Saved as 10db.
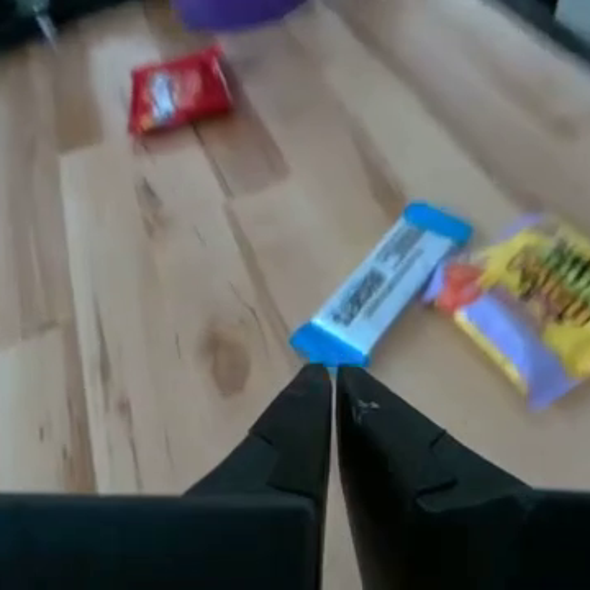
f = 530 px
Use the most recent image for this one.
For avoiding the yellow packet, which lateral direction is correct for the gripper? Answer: left
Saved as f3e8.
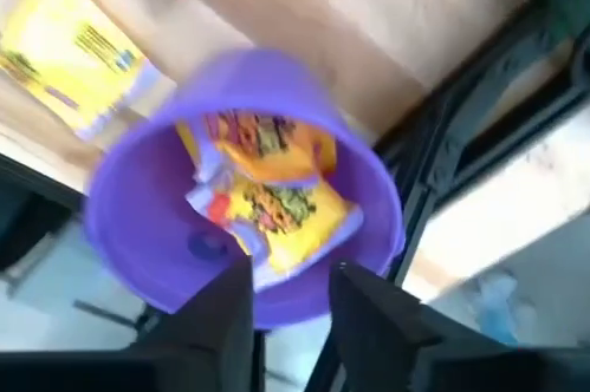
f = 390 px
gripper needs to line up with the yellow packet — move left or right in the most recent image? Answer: left
